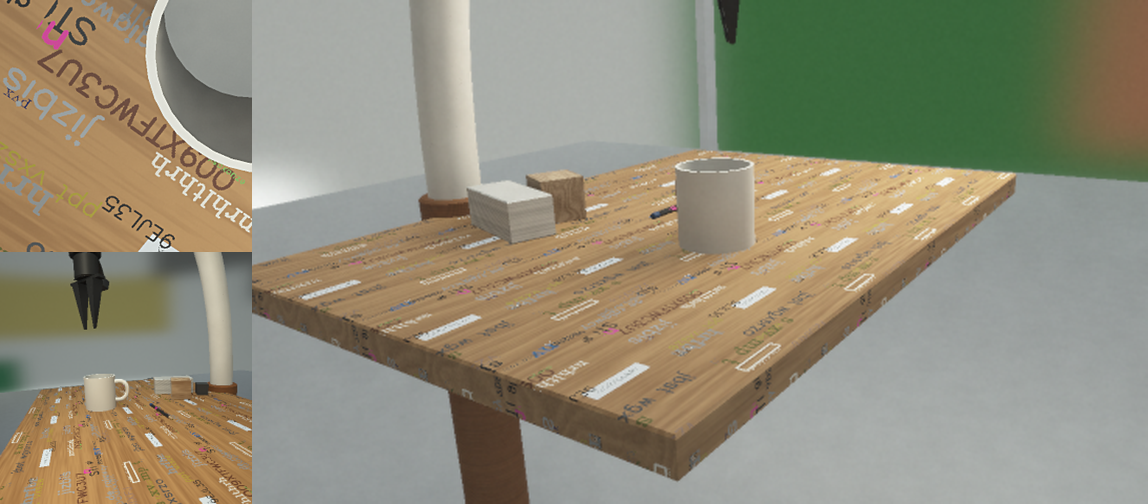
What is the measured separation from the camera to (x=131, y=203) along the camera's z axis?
331 millimetres

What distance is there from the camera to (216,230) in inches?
13.07

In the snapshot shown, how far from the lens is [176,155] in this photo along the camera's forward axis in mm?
322

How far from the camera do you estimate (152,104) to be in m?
0.315

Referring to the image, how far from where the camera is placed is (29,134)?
324 millimetres
